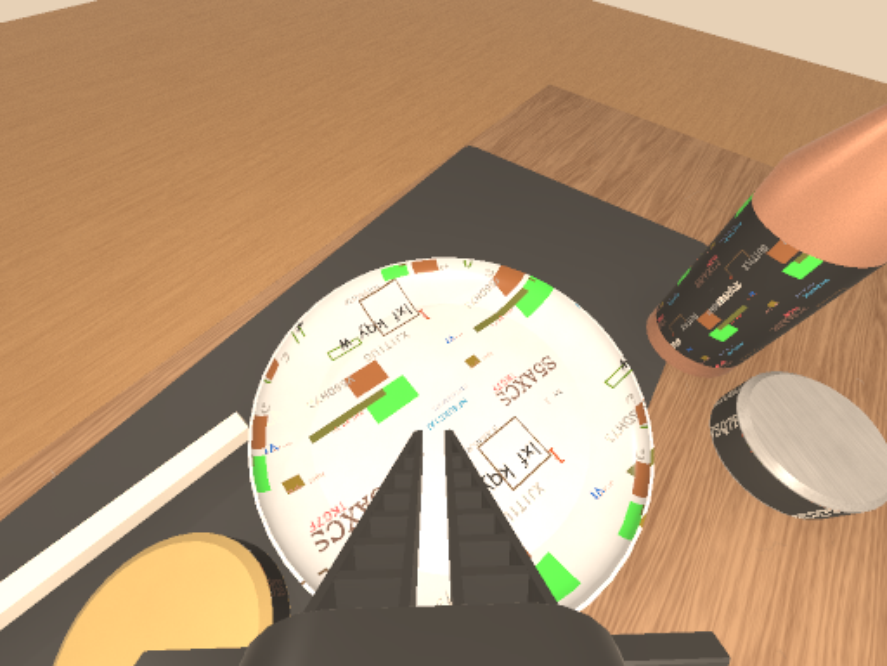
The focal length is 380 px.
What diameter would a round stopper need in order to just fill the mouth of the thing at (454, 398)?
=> 23 cm
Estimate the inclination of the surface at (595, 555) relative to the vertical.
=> 52 deg
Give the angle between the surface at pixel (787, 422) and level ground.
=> 0 deg
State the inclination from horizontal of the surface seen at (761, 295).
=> 90 deg
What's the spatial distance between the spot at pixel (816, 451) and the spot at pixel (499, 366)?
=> 19 cm
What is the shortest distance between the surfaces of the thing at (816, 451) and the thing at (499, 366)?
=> 5 cm
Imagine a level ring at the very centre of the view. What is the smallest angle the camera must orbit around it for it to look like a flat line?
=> 56 deg
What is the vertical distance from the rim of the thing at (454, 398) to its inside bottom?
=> 2 cm
